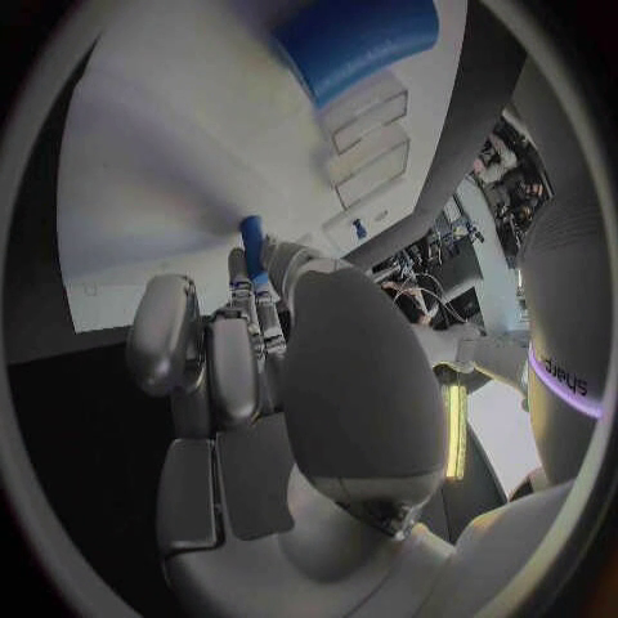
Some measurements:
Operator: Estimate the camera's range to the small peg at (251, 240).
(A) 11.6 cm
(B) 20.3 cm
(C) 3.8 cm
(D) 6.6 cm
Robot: (A) 11.6 cm
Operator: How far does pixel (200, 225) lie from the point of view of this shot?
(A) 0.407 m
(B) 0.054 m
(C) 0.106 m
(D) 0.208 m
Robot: (C) 0.106 m
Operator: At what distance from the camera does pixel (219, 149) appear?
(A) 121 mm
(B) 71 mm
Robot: (B) 71 mm
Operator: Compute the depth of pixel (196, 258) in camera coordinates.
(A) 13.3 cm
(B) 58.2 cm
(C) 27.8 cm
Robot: (A) 13.3 cm
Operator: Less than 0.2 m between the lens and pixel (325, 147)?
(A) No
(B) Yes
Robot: (B) Yes
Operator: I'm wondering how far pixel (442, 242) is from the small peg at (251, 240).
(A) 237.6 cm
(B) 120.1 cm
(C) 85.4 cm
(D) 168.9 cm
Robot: (D) 168.9 cm
